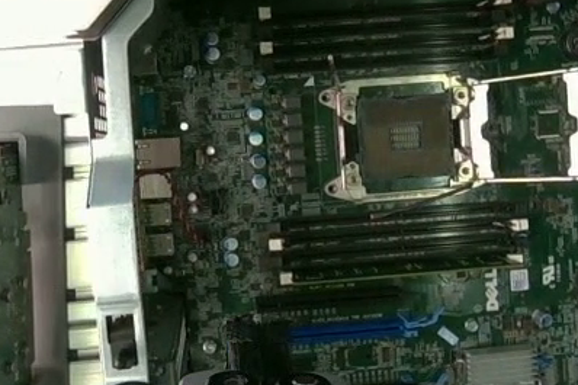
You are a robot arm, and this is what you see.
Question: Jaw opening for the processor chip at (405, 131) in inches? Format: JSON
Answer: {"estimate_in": 2.3}

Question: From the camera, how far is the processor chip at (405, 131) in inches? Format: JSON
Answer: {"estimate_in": 13.8}

